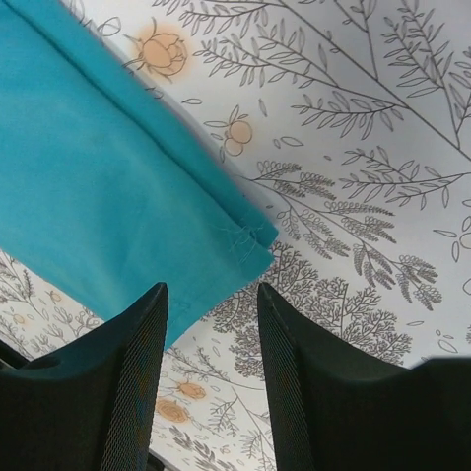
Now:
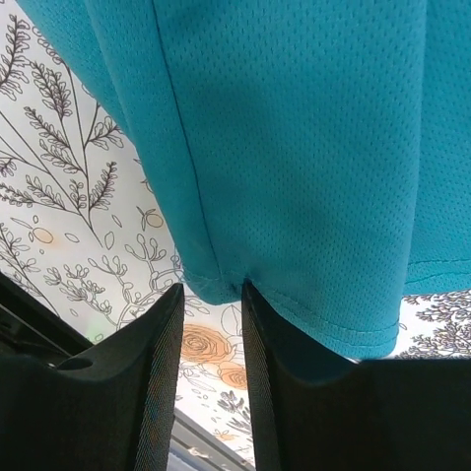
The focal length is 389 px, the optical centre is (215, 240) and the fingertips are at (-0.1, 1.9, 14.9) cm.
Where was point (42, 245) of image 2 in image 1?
[21, 325]
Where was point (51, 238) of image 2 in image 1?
[23, 319]
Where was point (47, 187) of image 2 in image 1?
[8, 290]
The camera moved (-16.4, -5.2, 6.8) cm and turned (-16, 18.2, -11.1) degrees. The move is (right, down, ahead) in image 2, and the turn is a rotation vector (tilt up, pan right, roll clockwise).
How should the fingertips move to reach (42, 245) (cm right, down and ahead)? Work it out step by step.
Match in image 1: (21, 325)
Lens distortion: small
Without the rotation = (21, 325) rotated by (16, -18.2, 11.1) degrees = (-172, 160)
Parallax in x = -172 - 42 = -214 px
Pixels from centre = -172 - 215 = -387 px
Depth = (focal length * move right - pixels from centre * move ahead) / parallax = (389 * (-16.4) - (-387) * 6.8) / (-214) = (-6379.6 - (-2631.6)) / (-214) = -3748 / (-214) = 17.5 cm
Right of the camera = (x - centre x) * depth / focal length = (42 - 215) * 17.5 / 389 = -7.8 cm
Down from the camera = (y - centre y) * depth / focal length = (245 - 240) * 17.5 / 389 = 0.2 cm
Offset = (right, down, depth) - fingertips = (-7.8, 0.2, 17.5) - (-0.1, 1.9, 14.9) = (-7.7, -1.7, 2.6) cm
Between the fingers? no
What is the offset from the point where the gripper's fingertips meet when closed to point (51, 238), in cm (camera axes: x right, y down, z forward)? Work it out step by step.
Match in image 1: (23, 319)
Lens distortion: small
Without the rotation = (23, 319) rotated by (16, -18.2, 11.1) degrees = (-169, 153)
Parallax in x = -169 - 51 = -220 px
Pixels from centre = -169 - 215 = -384 px
Depth = (focal length * move right - pixels from centre * move ahead) / parallax = (389 * (-16.4) - (-384) * 6.8) / (-220) = (-6379.6 - (-2611.2)) / (-220) = -3768.4 / (-220) = 17.1 cm
Right of the camera = (x - centre x) * depth / focal length = (51 - 215) * 17.1 / 389 = -7.2 cm
Down from the camera = (y - centre y) * depth / focal length = (238 - 240) * 17.1 / 389 = -0.1 cm
Offset = (right, down, depth) - fingertips = (-7.2, -0.1, 17.1) - (-0.1, 1.9, 14.9) = (-7.1, -2.0, 2.2) cm
Between the fingers? no
